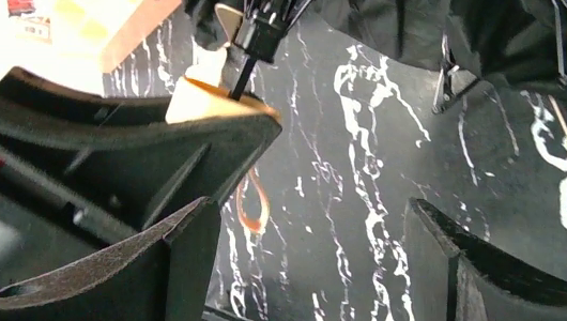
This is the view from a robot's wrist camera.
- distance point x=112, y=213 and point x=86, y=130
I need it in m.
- My estimate is 0.036 m.
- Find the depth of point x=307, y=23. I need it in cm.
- Point x=307, y=23 sits about 34.8 cm away.
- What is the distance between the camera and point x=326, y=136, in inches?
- About 13.5 in.
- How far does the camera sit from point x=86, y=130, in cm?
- Depth: 19.8 cm.
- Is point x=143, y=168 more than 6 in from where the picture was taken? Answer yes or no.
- Yes.
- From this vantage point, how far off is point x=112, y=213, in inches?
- About 7.8 in.
